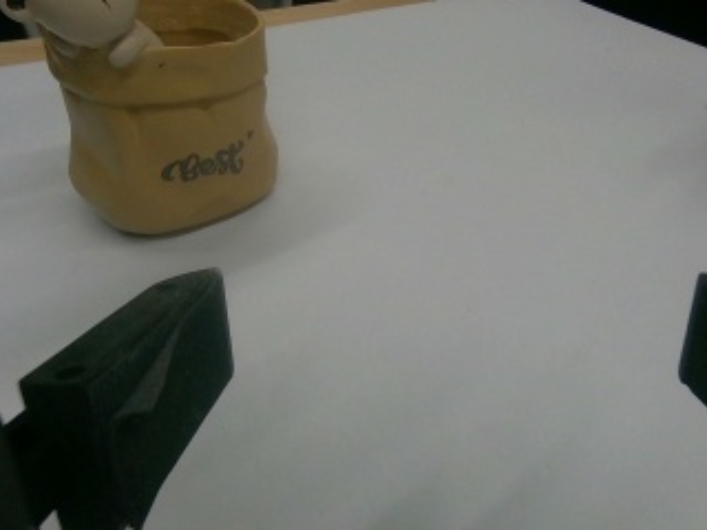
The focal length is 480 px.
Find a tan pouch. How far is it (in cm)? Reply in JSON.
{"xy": [173, 144], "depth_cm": 17.8}
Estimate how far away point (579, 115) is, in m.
0.34
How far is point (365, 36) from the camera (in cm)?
40.6
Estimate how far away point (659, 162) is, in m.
0.31
